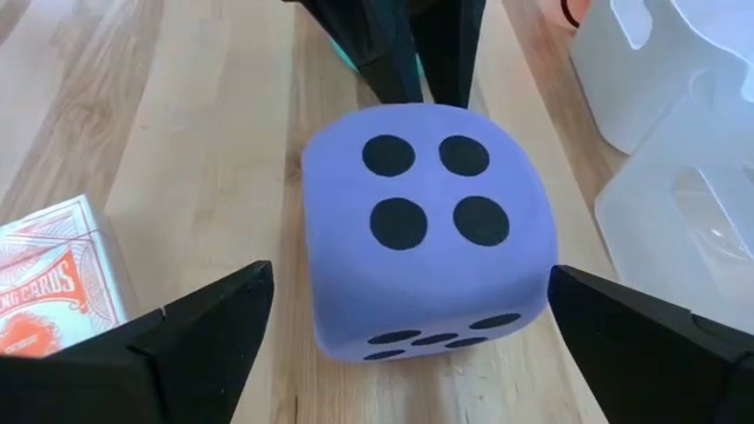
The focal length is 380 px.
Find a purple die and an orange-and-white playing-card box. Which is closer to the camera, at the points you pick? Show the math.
Purple die: at (430, 224), depth ≈ 11.3 cm
Orange-and-white playing-card box: at (66, 292), depth ≈ 15.0 cm
Compare the depths: 11.3 < 15.0
Closer: purple die
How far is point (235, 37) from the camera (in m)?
0.27
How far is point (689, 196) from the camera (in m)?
0.15
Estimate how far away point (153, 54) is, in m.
0.25
